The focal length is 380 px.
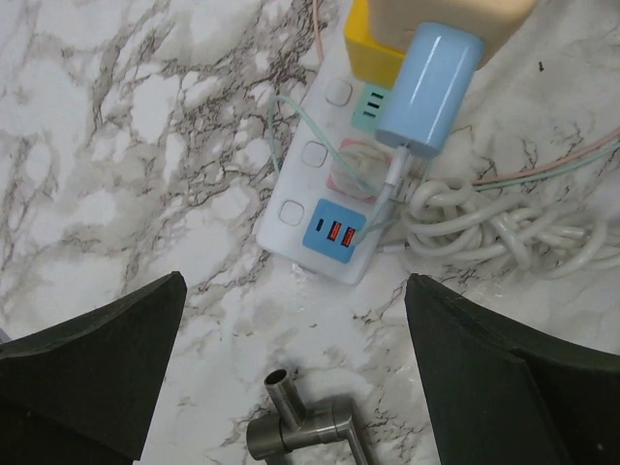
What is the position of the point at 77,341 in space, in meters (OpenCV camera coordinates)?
(-0.052, 0.023, 0.083)

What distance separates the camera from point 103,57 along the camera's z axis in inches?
12.37

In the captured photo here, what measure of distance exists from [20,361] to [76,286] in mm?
316

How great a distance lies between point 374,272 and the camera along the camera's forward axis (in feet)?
0.922

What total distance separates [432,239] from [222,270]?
0.546 feet

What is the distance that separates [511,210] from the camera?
23.3 centimetres

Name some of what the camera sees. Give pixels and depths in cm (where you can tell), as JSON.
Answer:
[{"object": "steel pipe fitting", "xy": [300, 426], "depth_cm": 27.8}, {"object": "light blue plug", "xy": [429, 85], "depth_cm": 13.9}, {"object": "white power strip", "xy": [315, 199], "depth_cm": 25.1}, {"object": "yellow-and-tan plug", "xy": [373, 48], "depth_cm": 18.1}, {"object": "coiled white cable", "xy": [484, 223]}]

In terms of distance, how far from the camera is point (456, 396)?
10.0 cm

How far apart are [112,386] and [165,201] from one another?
23.9cm

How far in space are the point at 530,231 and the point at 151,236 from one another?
0.919 feet

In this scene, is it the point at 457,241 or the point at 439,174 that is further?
the point at 439,174

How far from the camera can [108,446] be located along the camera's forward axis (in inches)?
3.70

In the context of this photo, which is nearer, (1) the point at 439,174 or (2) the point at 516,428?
(2) the point at 516,428

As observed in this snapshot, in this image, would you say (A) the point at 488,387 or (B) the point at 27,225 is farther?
(B) the point at 27,225

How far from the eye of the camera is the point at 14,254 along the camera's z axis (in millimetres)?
352

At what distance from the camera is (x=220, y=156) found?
299 mm

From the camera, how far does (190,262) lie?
313mm

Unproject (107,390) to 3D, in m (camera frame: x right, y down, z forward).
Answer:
(-0.051, 0.038, 0.093)
